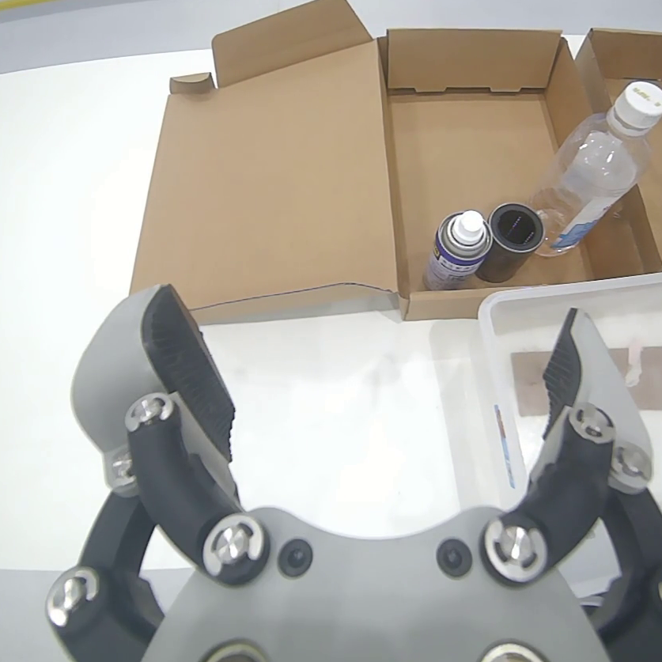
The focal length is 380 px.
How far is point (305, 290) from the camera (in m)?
0.290
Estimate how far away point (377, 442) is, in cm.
33.5
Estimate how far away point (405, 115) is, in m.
0.461
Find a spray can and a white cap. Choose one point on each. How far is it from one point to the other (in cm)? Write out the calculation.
Spray can: at (464, 234), depth ~ 28.9 cm
White cap: at (640, 107), depth ~ 23.5 cm
Offset in the image plane ~ 12.7 cm
Depth offset = 28.9 - 23.5 = 5.4 cm
Total distance = sqrt(offset in the image plane**2 + depth offset**2) = sqrt(12.7**2 + 5.4**2) = 13.8 cm
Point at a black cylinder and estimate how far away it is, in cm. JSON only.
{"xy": [517, 228], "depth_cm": 34.0}
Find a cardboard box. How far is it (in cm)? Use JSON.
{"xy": [303, 182], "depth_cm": 37.6}
